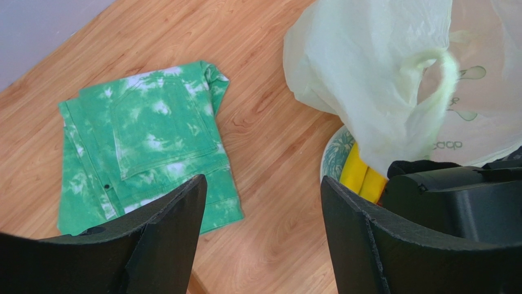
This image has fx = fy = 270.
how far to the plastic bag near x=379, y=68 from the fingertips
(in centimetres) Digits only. 24.1
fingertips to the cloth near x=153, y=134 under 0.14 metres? no
